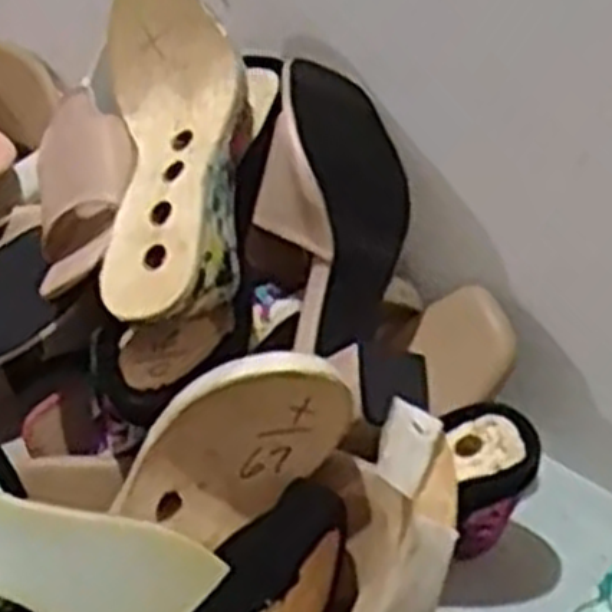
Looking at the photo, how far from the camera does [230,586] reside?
0.511 metres

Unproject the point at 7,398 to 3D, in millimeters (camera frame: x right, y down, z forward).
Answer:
(-196, 61, 727)

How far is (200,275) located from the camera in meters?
0.589

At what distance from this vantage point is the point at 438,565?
1.716 ft

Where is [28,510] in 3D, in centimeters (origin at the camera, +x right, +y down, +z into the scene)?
(-13.2, 9.8, 52.8)

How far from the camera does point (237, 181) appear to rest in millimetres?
662

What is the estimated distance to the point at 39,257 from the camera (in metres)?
0.703

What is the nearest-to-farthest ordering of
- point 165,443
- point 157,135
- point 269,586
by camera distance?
point 269,586
point 165,443
point 157,135

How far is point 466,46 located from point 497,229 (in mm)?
116

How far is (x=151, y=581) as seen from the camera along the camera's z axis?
1.804 ft

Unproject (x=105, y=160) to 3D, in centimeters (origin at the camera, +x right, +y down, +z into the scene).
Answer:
(-11.7, -8.5, 64.7)

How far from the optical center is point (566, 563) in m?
0.663

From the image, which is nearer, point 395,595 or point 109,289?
point 395,595

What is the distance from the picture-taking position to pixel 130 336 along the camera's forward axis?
645 millimetres

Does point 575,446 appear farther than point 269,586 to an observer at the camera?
Yes

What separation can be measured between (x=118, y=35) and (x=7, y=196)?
217 millimetres

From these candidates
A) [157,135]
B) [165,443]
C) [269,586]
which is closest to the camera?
[269,586]

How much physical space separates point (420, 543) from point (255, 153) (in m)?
0.261

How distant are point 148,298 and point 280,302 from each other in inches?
4.60

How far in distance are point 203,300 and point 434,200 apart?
200 mm

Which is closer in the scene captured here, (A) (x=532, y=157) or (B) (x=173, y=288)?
(B) (x=173, y=288)

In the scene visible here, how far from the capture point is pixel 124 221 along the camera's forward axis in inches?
24.31

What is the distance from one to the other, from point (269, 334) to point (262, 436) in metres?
0.098
